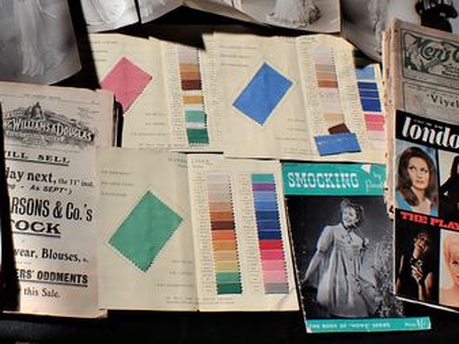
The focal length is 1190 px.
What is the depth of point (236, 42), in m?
1.822
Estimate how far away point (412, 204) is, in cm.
170.2
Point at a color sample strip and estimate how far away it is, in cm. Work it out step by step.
Pixel: (223, 234)
Edge pixels: (216, 173), (230, 293)
Apparent size = sqrt((230 - 216)^2 + (293 - 173)^2) = 121 px
Actual size: about 17.1 cm
Depth = focal length * actual size / apparent size = 1190 * 17.1 / 121 = 168.2 cm
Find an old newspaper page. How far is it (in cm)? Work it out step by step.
Pixel: (54, 192)
Edge pixels: (49, 86), (60, 314)
Apparent size = sqrt((60 - 49)^2 + (314 - 86)^2) = 228 px
Actual size: about 32.0 cm
Depth = focal length * actual size / apparent size = 1190 * 32.0 / 228 = 167.0 cm
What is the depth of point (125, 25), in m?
1.788
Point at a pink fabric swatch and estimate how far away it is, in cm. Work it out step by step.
Pixel: (126, 82)
Edge pixels: (124, 110), (128, 59)
Apparent size = sqrt((128 - 124)^2 + (110 - 59)^2) = 51 px
Actual size: about 7.7 cm
Depth = focal length * actual size / apparent size = 1190 * 7.7 / 51 = 179.7 cm
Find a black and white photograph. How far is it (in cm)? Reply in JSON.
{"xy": [12, 8], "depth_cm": 175.5}
